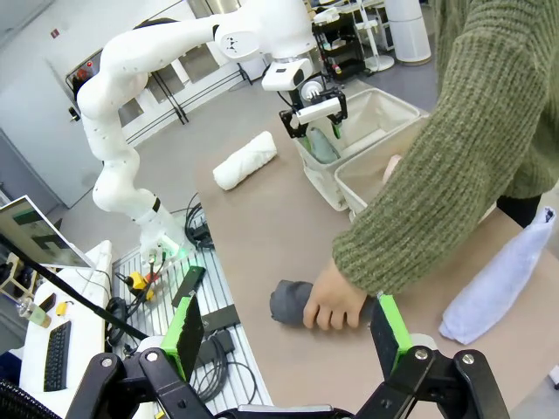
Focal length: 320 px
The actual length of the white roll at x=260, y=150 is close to 0.213 meters.
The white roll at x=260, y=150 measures 0.084 meters across.
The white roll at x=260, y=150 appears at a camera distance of 0.948 meters.
